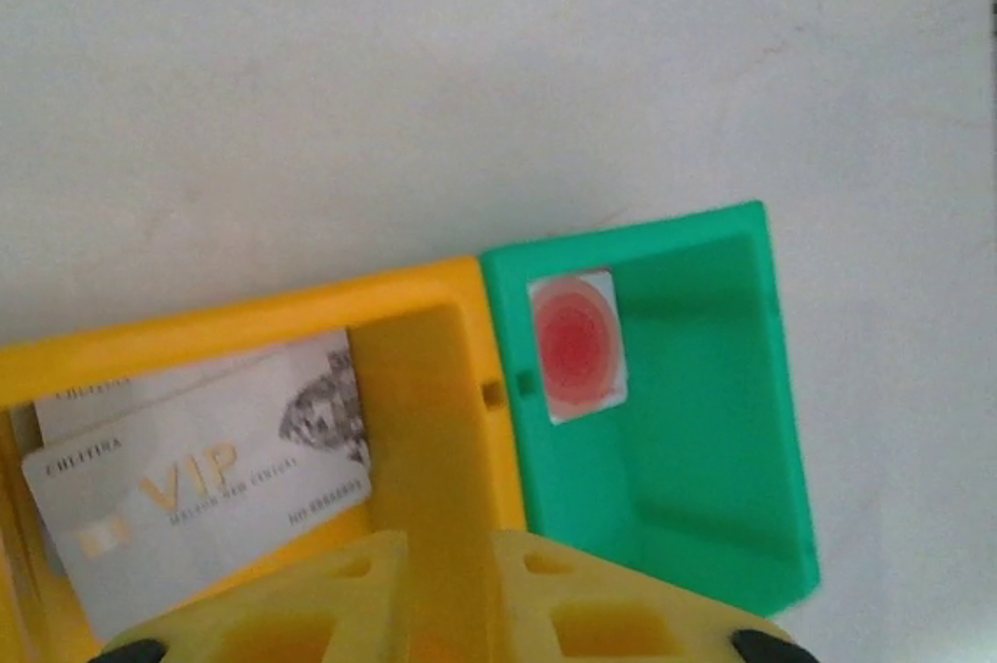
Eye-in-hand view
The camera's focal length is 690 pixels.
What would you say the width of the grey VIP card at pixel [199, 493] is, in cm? About 5.3 cm.
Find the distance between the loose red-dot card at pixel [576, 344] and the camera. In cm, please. About 27.0 cm.
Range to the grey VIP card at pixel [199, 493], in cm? About 19.2 cm.
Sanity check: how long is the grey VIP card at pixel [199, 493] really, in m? About 0.086 m.
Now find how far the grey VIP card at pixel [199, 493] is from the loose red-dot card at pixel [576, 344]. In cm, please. About 14.9 cm.
